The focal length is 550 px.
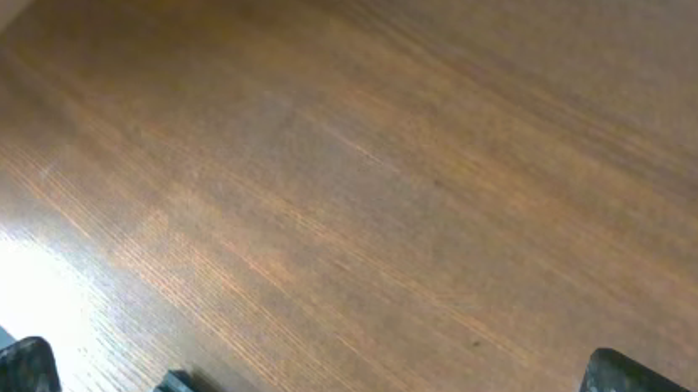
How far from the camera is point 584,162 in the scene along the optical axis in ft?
1.424

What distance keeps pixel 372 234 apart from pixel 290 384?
125 millimetres

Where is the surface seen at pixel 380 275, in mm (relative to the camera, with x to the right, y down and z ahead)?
(24, 59, 415)

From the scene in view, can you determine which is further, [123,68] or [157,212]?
[123,68]

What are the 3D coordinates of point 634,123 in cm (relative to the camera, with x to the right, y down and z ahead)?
(22.9, -5.8, 44.2)

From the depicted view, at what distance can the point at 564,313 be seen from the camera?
1.309 feet

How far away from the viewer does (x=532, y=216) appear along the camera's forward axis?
1.387 feet

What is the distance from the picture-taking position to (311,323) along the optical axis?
1.335ft

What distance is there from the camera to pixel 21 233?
1.456ft

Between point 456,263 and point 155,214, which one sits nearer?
point 456,263

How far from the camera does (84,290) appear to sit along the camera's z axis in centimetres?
42.5

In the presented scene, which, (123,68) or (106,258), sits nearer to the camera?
(106,258)

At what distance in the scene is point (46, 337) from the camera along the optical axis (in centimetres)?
41.6

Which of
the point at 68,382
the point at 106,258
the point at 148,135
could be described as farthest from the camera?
the point at 148,135

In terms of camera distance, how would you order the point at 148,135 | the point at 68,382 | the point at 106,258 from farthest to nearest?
the point at 148,135 → the point at 106,258 → the point at 68,382

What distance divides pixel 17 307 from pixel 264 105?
0.840 ft

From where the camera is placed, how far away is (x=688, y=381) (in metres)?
0.380

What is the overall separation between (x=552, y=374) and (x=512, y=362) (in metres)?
0.028

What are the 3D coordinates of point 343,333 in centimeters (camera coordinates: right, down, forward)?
(-0.4, 10.1, 40.4)

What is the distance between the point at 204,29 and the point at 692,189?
1.406 ft

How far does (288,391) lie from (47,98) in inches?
13.24

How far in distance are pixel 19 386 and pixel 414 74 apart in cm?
42.3

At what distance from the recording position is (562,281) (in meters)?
0.406
